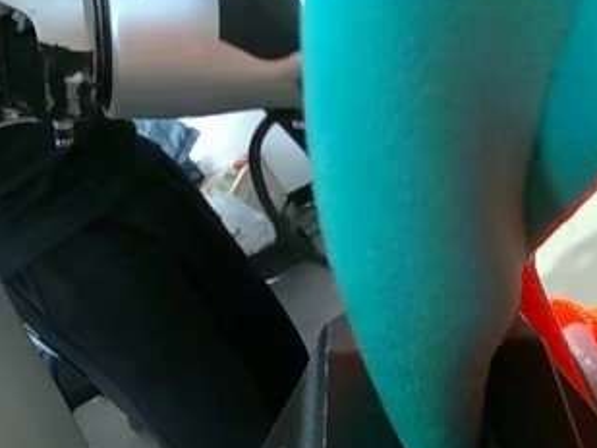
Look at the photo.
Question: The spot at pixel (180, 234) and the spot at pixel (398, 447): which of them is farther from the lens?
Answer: I think the spot at pixel (180, 234).

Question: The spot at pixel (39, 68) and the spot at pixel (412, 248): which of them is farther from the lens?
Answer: I think the spot at pixel (39, 68).

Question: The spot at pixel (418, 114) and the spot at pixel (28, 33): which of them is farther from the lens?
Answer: I think the spot at pixel (28, 33).

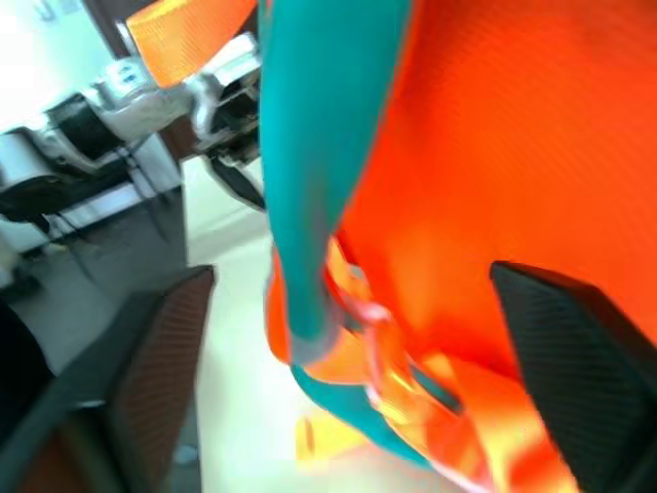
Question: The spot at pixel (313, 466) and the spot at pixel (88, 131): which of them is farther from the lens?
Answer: I think the spot at pixel (88, 131).

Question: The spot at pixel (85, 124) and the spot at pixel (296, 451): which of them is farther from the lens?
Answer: I think the spot at pixel (85, 124).

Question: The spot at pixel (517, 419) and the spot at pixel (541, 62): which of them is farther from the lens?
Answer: I think the spot at pixel (517, 419).

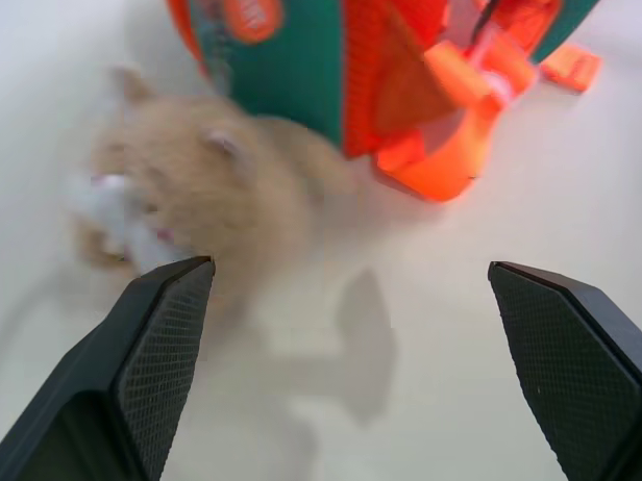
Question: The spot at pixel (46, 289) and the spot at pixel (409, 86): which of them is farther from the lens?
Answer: I think the spot at pixel (46, 289).

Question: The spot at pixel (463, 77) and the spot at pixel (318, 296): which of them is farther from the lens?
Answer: I think the spot at pixel (318, 296).

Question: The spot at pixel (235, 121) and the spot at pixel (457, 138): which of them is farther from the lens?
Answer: I think the spot at pixel (457, 138).

